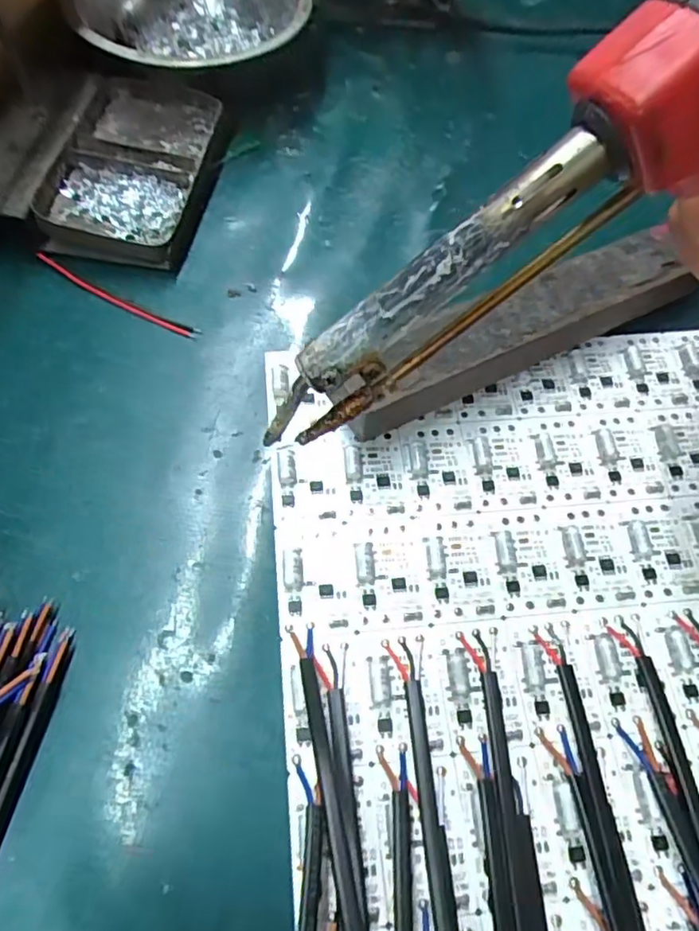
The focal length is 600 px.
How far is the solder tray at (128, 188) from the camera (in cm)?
29.3
